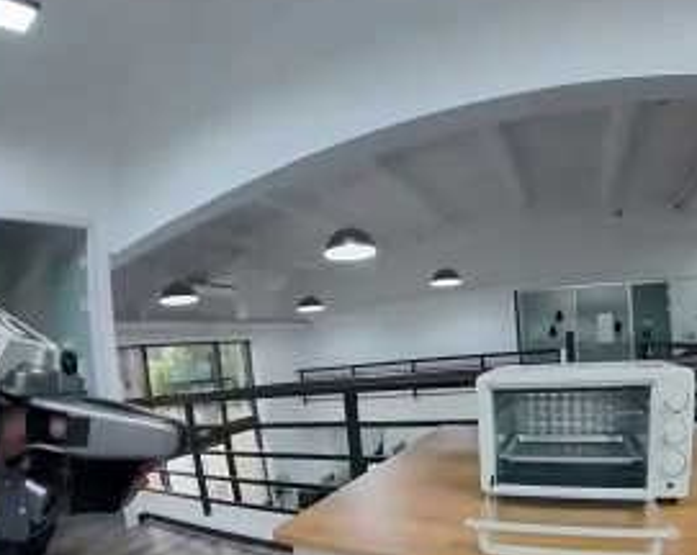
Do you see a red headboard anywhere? nope
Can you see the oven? yep
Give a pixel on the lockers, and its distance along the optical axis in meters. no lockers in view
